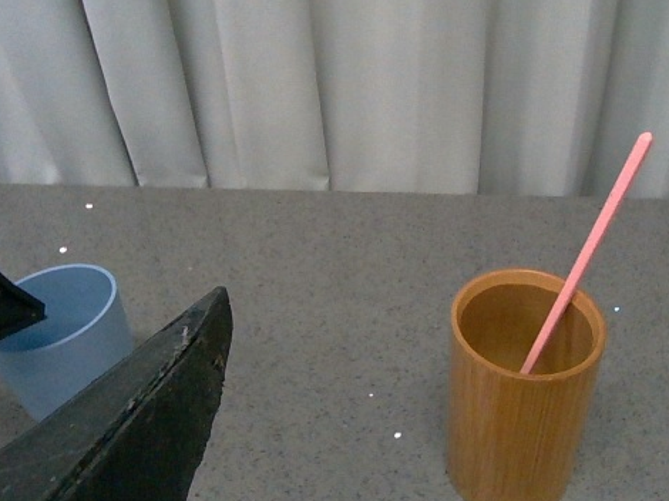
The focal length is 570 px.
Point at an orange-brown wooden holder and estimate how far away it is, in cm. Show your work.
Position in the image: (514, 434)
Endpoints: (451, 387), (592, 391)
Span in the image = √((592 − 451)² + (391 − 387)²) = 141 px
Physical span ≈ 7.5 cm
Depth = focal length × physical span ÷ span in the image = 570 × 7.5 ÷ 141 = 30.3 cm
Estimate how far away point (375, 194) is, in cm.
64.3
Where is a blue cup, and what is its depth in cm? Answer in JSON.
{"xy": [50, 360], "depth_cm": 32.4}
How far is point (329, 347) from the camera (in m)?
0.452
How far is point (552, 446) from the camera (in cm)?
30.4
